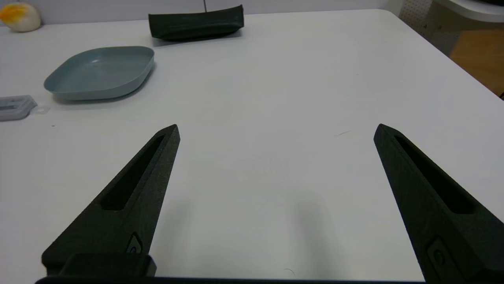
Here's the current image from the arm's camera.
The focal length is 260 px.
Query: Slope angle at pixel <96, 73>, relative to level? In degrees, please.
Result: 8
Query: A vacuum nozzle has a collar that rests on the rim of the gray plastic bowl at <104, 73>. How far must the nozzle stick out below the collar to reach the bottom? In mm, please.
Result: 20
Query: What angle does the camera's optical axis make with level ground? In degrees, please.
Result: 43
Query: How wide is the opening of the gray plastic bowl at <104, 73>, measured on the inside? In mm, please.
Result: 130
